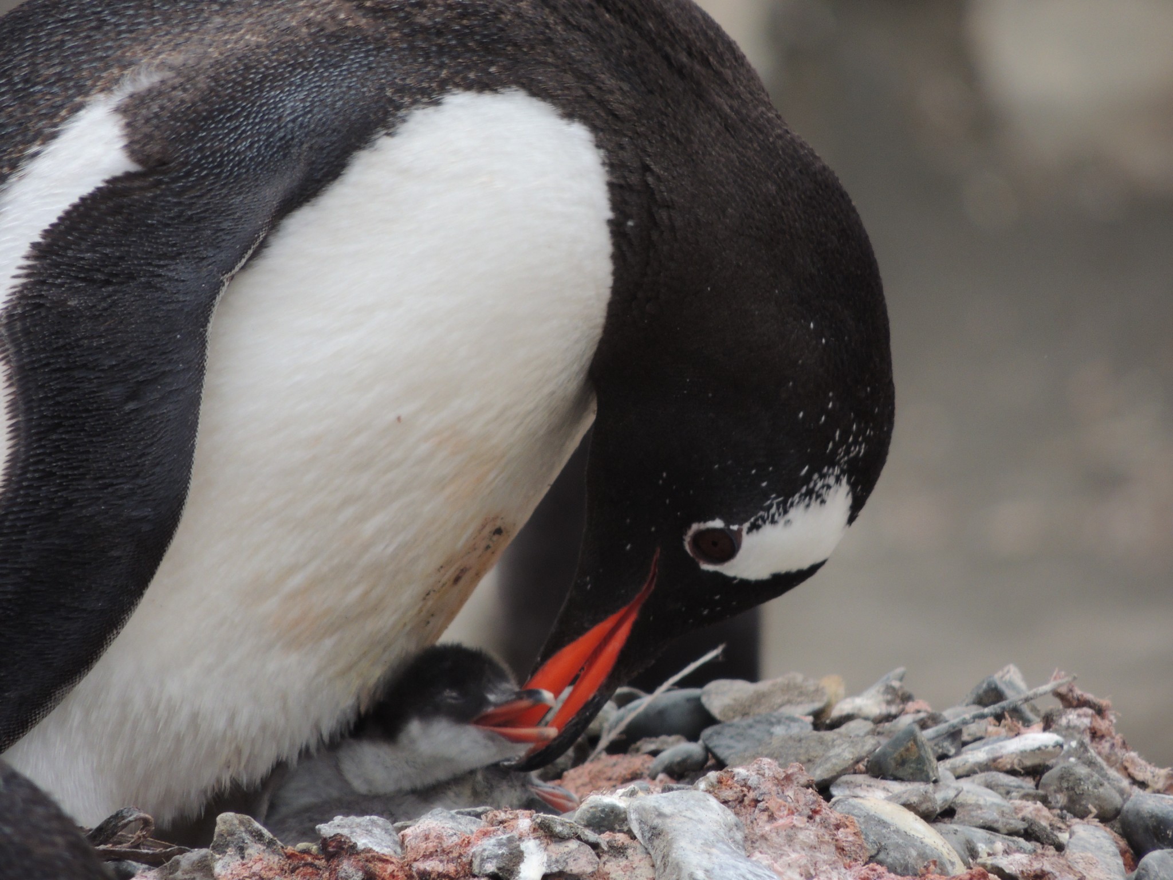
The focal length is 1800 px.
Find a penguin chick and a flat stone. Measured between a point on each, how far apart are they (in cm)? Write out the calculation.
Penguin chick: at (419, 750), depth ≈ 61.6 cm
Flat stone: at (791, 747), depth ≈ 61.6 cm
Offset across the image ≈ 12.7 cm
Depth offset = 61.6 − 61.6 = 0.0 cm
Total distance = √(offset across the image² + depth offset²) = √(12.7² + 0.0²) = 12.7 cm
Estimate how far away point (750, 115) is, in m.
0.596
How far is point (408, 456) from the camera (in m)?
0.571
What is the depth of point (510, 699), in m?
0.620
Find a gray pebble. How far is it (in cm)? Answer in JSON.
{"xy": [1008, 754], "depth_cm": 63.0}
